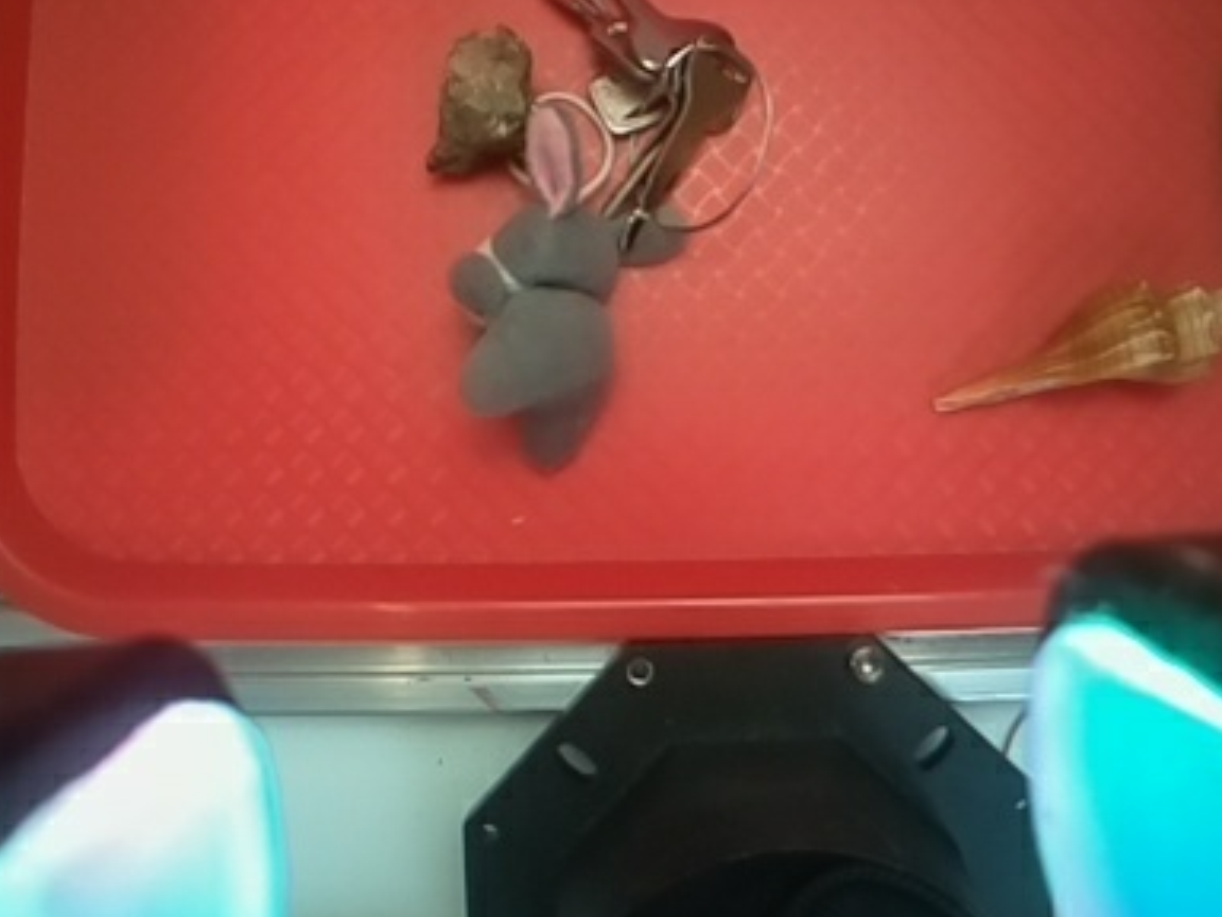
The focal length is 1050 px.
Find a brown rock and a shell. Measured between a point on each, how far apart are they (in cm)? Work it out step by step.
Brown rock: at (478, 100), depth ≈ 26.7 cm
Shell: at (1115, 345), depth ≈ 27.7 cm
Gap in the image plane ≈ 17.8 cm
Depth gap = 27.7 − 26.7 = 1.0 cm
Distance = √(gap in the image plane² + depth gap²) = √(17.8² + 1.0²) = 17.8 cm
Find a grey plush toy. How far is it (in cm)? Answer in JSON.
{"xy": [548, 310], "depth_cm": 26.1}
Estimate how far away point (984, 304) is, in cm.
29.5
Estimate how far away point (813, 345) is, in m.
0.29
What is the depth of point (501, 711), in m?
0.28
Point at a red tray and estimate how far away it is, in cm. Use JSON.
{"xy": [176, 189], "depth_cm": 29.4}
